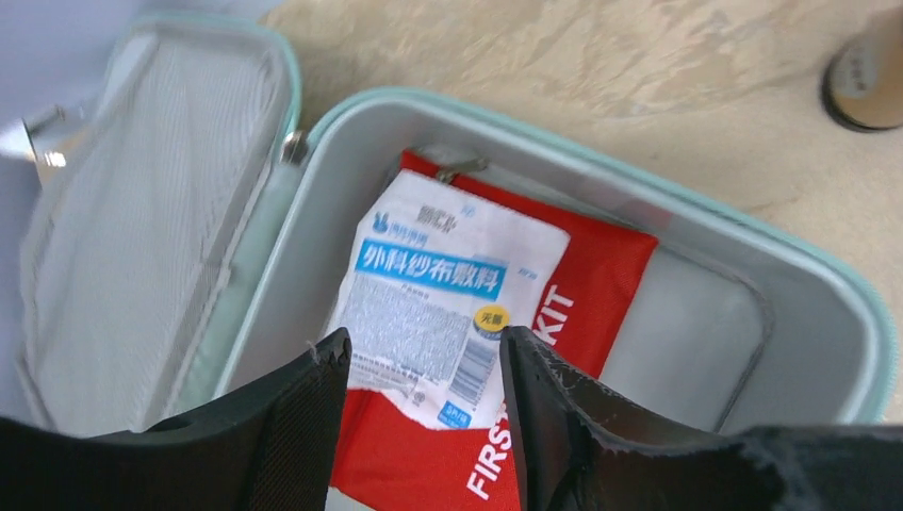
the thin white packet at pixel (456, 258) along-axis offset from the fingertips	6.2 cm.
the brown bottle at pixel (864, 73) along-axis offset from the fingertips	10.2 cm.
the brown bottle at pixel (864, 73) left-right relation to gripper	Right.
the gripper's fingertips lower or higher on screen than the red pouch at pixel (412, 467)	Higher.
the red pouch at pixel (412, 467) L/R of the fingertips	Left.
